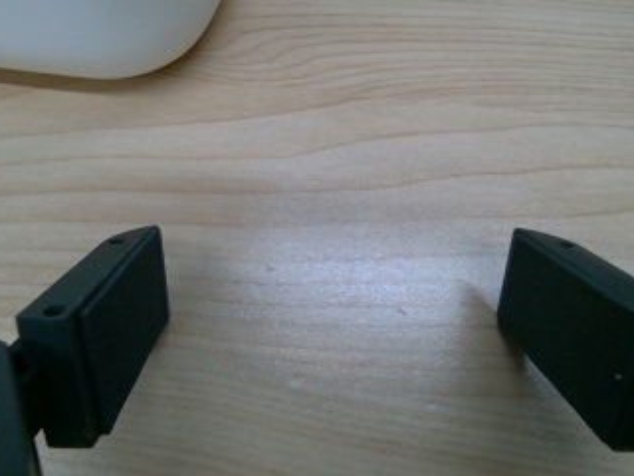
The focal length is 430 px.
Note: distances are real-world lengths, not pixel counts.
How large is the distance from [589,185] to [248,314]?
3.93 inches

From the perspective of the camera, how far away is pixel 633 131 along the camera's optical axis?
13.2 centimetres

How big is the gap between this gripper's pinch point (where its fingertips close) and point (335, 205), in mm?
16

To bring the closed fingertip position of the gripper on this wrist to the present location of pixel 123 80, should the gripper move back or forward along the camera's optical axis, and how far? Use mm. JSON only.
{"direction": "forward", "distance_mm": 20}

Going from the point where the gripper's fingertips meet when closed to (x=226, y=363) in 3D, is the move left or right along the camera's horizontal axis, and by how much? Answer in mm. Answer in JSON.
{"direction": "left", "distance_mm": 24}

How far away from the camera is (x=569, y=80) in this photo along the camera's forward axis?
0.463 ft

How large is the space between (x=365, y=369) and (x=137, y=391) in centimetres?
5.0

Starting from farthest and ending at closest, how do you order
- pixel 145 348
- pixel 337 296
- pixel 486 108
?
1. pixel 486 108
2. pixel 337 296
3. pixel 145 348

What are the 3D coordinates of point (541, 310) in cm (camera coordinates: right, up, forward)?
(4.1, -1.3, 7.9)

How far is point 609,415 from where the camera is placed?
67 mm

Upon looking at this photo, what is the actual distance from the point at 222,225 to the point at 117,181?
33 mm

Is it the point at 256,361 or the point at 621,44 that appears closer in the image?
the point at 256,361

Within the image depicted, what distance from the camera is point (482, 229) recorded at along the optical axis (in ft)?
0.38

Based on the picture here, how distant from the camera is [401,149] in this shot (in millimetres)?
125

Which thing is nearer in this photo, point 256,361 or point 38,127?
point 256,361

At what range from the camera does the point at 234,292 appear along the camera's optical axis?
0.340ft

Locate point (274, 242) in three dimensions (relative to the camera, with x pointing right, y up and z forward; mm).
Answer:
(-11, -1, 110)

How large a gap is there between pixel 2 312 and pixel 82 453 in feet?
0.13

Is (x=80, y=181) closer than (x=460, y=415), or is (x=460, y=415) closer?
(x=460, y=415)

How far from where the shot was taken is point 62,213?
0.364 feet

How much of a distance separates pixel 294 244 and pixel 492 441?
0.06 m

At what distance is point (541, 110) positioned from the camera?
0.442ft

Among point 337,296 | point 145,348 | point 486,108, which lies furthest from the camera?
point 486,108

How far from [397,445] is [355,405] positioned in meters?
0.01

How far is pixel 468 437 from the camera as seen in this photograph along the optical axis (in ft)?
0.30

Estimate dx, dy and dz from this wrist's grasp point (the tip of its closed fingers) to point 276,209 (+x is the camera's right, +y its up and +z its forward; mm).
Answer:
(-15, 14, 2)

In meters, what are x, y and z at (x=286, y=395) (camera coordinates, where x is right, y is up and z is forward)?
(-0.007, -0.034, 0.094)
